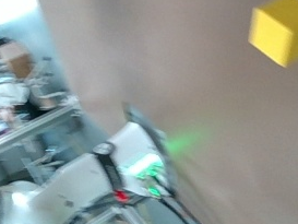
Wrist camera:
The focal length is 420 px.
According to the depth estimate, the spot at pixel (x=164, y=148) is 40.3in from the camera.
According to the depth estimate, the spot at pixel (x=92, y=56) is 46.5in from the camera.
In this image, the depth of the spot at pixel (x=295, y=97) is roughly 20.6in.
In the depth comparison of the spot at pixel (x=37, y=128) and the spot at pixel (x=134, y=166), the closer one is the spot at pixel (x=134, y=166).
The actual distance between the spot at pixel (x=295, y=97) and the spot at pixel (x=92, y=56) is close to 29.7in.
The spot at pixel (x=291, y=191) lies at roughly 24.8in from the camera.
